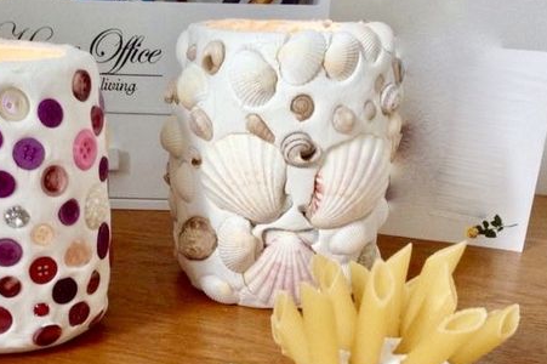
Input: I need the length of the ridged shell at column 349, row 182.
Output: 4.8 centimetres
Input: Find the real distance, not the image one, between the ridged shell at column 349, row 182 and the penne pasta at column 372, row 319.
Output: 10.8 centimetres
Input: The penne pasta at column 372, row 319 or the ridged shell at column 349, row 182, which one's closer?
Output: The penne pasta
